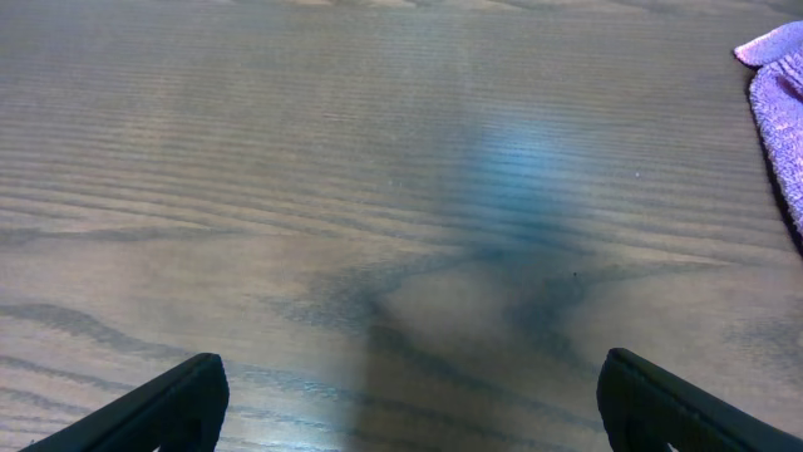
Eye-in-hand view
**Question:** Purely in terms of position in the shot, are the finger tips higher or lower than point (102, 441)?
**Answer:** The finger tips are higher in the shot.

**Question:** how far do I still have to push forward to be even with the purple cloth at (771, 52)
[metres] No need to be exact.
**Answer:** The approach depth from the fingertips to the purple cloth at (771, 52) is about 0.20 m.

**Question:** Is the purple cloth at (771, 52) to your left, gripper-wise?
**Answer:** no

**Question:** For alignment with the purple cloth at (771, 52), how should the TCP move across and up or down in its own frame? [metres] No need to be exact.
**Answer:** The sideways and vertical offset from the gripper's axis to the purple cloth at (771, 52) is 0.23 m right and 0.06 m up.

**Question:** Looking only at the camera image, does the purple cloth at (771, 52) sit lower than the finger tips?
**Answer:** No.

